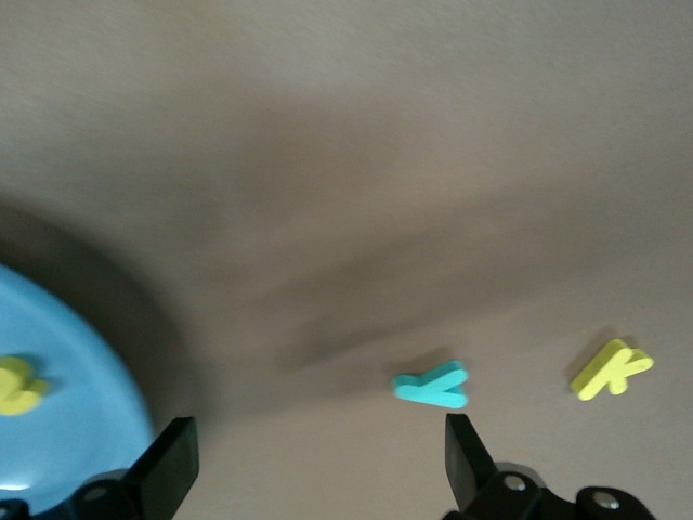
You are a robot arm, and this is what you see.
Prompt: Please estimate the fingertips' distance from the blue plate at (88, 428).
A: 9.2 inches
B: 6.4 inches
C: 4.4 inches
D: 3.0 inches
Response: C

